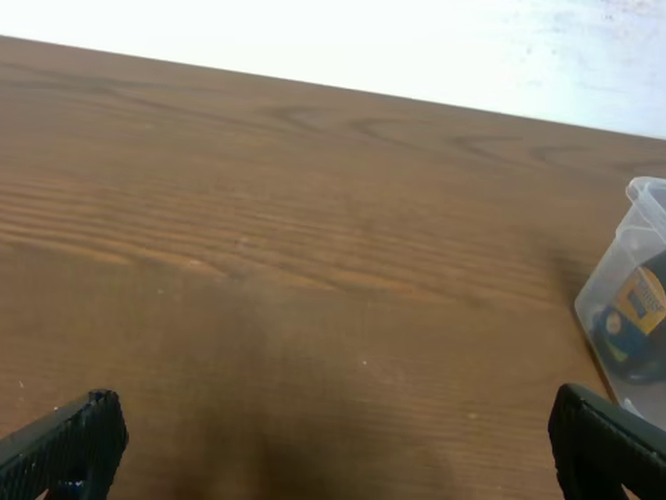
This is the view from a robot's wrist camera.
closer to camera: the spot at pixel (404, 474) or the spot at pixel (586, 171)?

the spot at pixel (404, 474)

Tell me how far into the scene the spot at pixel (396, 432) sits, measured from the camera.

23.0 cm

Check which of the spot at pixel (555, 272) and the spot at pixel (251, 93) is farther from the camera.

the spot at pixel (251, 93)

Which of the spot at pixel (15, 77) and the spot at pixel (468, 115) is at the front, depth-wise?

the spot at pixel (15, 77)

